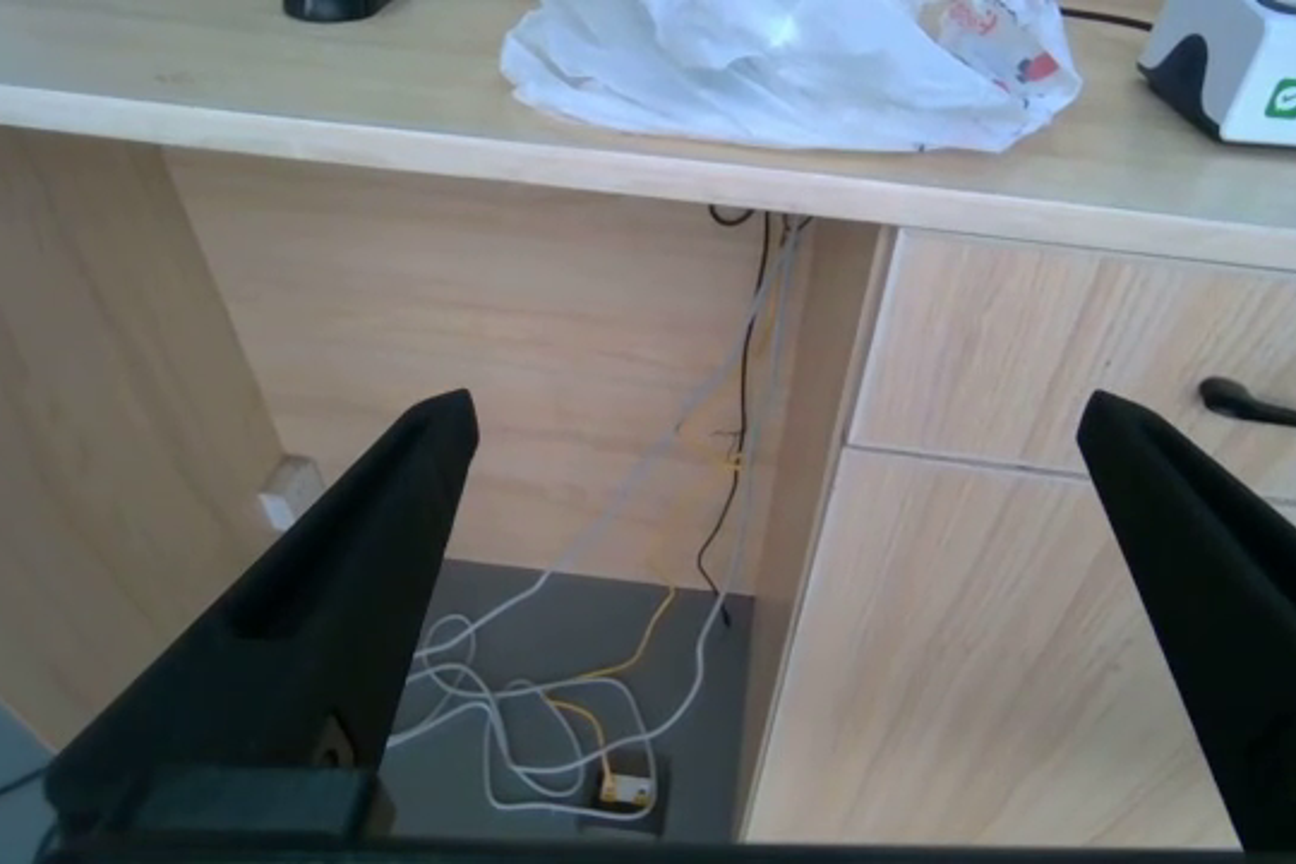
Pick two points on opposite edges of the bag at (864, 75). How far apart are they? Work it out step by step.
Actual span ~ 26.0 cm
Endpoints: (505, 75), (1076, 75)
Span in pixels = 1076 - 505 = 571 px
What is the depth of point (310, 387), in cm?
109.0
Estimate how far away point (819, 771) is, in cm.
65.9
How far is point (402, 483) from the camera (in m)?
0.10
